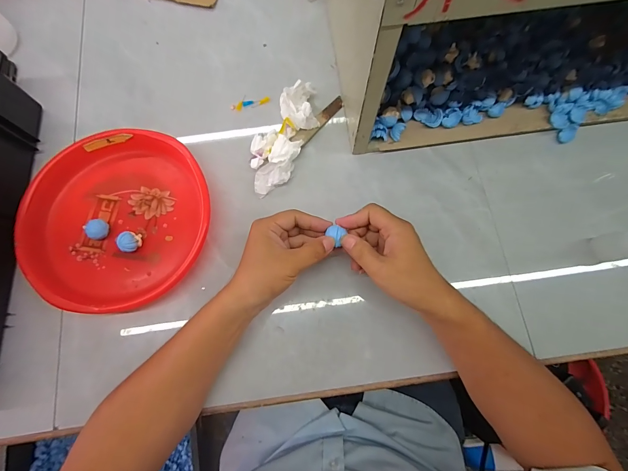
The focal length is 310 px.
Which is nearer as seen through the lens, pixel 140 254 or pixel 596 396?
pixel 140 254

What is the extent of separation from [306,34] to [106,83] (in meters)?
0.340

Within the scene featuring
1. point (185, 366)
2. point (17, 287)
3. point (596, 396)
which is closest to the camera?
point (185, 366)

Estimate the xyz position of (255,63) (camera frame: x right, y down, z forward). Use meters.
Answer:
(-0.096, -0.282, 0.503)

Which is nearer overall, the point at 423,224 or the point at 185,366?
the point at 185,366

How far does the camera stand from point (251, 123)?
1.568 feet

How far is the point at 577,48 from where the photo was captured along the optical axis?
0.465m

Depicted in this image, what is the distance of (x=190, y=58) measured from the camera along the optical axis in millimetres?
510

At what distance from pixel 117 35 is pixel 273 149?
36.3 cm

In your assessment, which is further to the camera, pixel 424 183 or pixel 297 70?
pixel 297 70

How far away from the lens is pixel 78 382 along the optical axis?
0.388 m

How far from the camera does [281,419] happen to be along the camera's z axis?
491 mm

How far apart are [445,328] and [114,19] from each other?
71.2cm

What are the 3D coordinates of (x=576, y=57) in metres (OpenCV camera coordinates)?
(0.394, -0.268, 0.461)

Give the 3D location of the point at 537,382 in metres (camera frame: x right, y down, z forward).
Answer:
(0.233, 0.153, 0.319)

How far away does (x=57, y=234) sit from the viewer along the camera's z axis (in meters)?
0.432

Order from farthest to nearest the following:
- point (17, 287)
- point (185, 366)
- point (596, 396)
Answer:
point (596, 396) → point (17, 287) → point (185, 366)

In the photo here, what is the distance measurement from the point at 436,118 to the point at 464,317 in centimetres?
29.0

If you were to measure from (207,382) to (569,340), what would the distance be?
0.452 metres

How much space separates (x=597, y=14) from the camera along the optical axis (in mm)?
467

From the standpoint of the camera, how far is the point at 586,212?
432 mm

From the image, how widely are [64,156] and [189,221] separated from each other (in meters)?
0.201

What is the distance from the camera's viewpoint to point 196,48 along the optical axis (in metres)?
0.515
